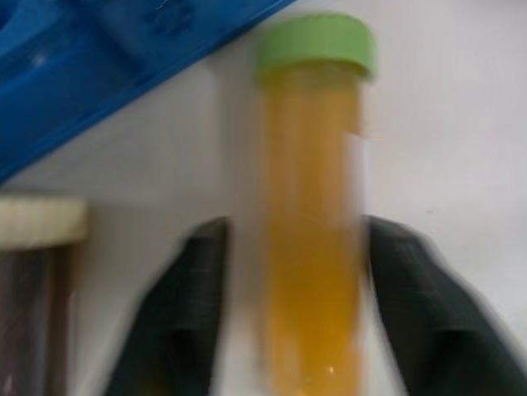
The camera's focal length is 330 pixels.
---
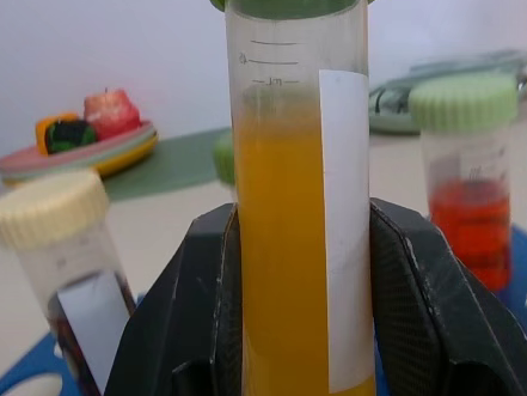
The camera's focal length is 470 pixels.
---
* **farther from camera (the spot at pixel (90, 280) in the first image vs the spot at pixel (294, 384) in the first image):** The spot at pixel (90, 280) in the first image
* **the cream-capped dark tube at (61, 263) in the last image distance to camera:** 5.9in
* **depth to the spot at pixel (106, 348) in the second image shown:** 6.5in
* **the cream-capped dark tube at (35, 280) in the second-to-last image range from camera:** 3.8in
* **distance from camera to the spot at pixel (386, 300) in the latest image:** 3.2in
